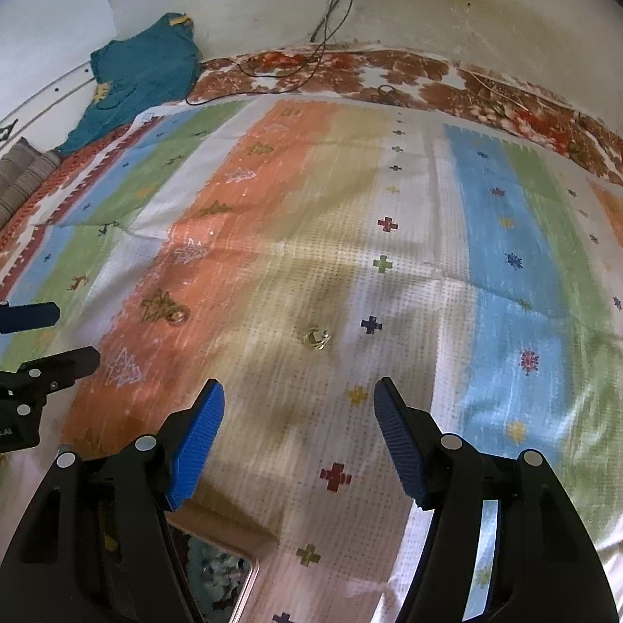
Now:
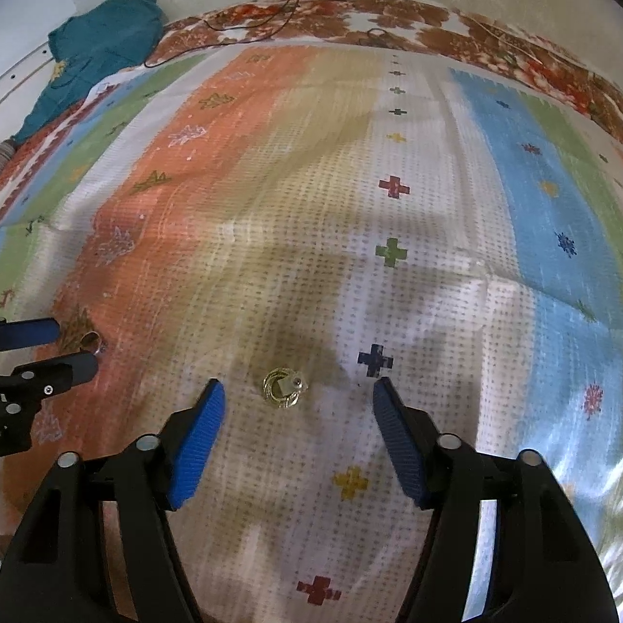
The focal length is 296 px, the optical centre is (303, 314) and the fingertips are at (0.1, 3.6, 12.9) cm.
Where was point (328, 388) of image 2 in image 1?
[343, 338]
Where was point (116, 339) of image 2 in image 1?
[195, 312]
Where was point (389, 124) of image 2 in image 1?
[389, 179]
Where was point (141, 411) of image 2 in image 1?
[216, 357]
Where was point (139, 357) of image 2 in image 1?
[215, 323]
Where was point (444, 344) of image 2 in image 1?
[414, 317]
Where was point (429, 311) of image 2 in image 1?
[405, 298]
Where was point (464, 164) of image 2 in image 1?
[439, 207]
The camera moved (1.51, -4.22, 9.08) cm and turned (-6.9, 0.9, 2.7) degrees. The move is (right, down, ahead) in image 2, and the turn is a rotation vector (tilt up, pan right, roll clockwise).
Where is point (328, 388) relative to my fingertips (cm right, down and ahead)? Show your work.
Match in image 1: (343, 338)
Lens distortion: small
Without the rotation = (343, 338) rotated by (6.9, -0.9, -2.7) degrees = (338, 301)
Disparity in y = 301 - 388 = -87 px
Pixels from centre = 301 - 314 = -13 px
Depth = (focal length × move down - pixels from centre × move ahead) / disparity = (296 × (-4.22) - (-13) × 9.08) / (-87) = (-1249.12 - (-118.04)) / (-87) = -1131.08 / (-87) = 13.0 cm
Right of the camera ≈ 1.1 cm
Down from the camera ≈ 3.4 cm
From the fingertips = (right, down, depth) - fingertips = (1.1, 3.4, 13.0) - (0.1, 3.6, 12.9) = (1.0, -0.2, 0.1) cm
Between the fingers? yes
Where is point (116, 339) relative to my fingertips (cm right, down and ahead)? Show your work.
Match in image 1: (195, 312)
Lens distortion: too large to triangulate
Depth ≈ 15.3 cm
Right of the camera ≈ -11.3 cm
Down from the camera ≈ 1.5 cm
From the fingertips = (right, down, depth) - fingertips = (-11.3, 1.5, 15.3) - (0.1, 3.6, 12.9) = (-11.4, -2.1, 2.4) cm
Between the fingers? no
